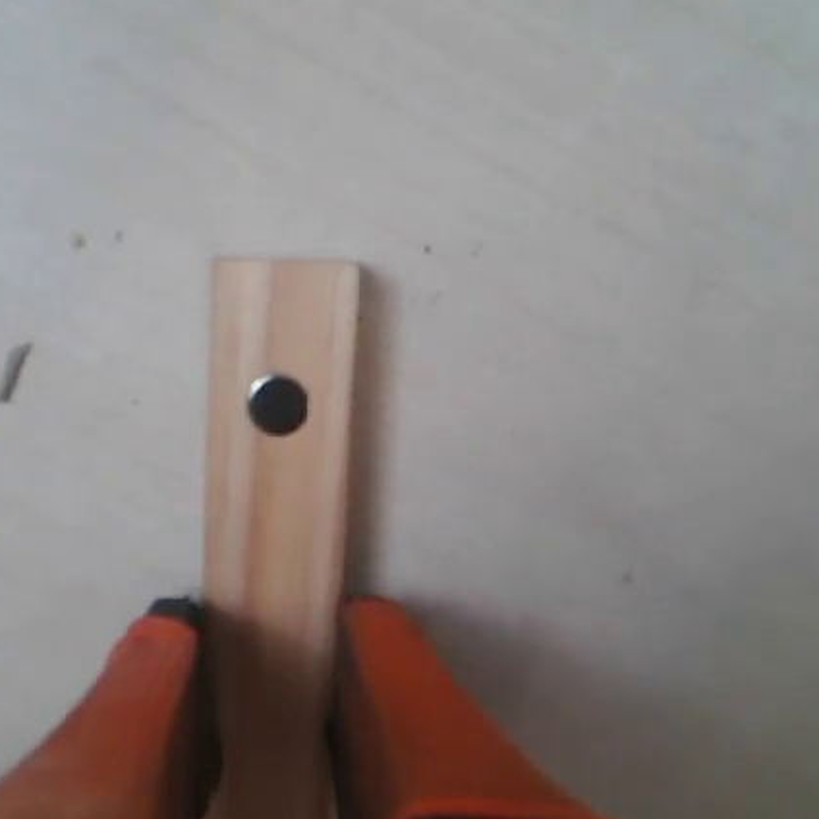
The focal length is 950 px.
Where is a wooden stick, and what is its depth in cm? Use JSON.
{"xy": [284, 315], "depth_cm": 10.3}
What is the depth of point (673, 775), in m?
0.12
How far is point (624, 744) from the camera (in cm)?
12.1
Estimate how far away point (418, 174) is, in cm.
10.7
